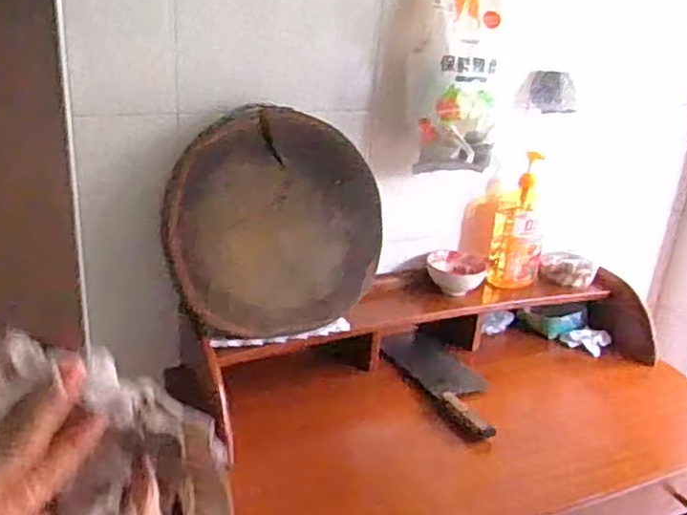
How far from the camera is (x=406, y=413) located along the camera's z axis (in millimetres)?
1157

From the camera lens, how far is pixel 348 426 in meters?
1.182

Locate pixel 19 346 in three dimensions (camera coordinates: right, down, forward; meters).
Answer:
(-0.152, 0.042, 0.329)

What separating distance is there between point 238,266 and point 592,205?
1.192 m

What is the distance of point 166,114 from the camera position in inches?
39.88

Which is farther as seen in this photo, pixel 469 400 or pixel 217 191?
pixel 469 400

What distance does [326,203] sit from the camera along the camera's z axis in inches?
42.34

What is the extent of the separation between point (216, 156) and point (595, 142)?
1229 mm

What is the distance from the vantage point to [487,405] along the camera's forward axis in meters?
1.171

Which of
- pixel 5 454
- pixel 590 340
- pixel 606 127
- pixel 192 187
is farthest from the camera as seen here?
pixel 606 127

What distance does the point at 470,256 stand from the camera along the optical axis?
1321 mm

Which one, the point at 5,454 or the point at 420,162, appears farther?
the point at 420,162

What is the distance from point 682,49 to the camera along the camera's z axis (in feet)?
5.132

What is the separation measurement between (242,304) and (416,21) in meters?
0.527

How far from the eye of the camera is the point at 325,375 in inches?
47.57

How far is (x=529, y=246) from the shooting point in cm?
132.6

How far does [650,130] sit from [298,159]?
105.7cm

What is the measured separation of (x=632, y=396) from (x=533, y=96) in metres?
0.579

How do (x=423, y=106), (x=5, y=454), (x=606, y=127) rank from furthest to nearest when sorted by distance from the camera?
(x=606, y=127) > (x=423, y=106) > (x=5, y=454)

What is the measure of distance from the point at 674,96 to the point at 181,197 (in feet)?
3.972

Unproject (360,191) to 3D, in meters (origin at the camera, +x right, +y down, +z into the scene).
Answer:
(0.027, -0.105, 1.087)

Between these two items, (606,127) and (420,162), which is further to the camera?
(606,127)

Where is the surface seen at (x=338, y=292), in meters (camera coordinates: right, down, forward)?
(-0.008, 0.057, 1.128)
